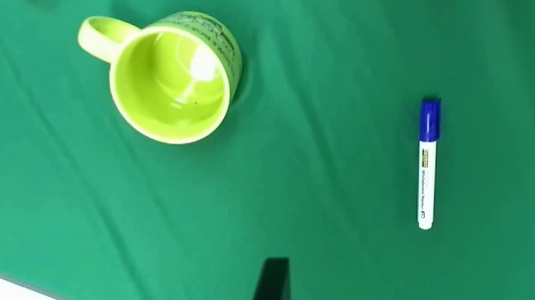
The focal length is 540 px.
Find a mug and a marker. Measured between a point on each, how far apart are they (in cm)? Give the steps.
Mug: pixel (174, 59), depth ≈ 47.5 cm
Marker: pixel (432, 104), depth ≈ 49.8 cm
Offset across the image ≈ 23.1 cm
Depth offset = 49.8 − 47.5 = 2.3 cm
Straight-line distance = √(offset across the image² + depth offset²) = √(23.1² + 2.3²) = 23.2 cm
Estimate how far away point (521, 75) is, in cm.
50.3
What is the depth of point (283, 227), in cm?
56.6
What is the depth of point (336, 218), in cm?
56.3
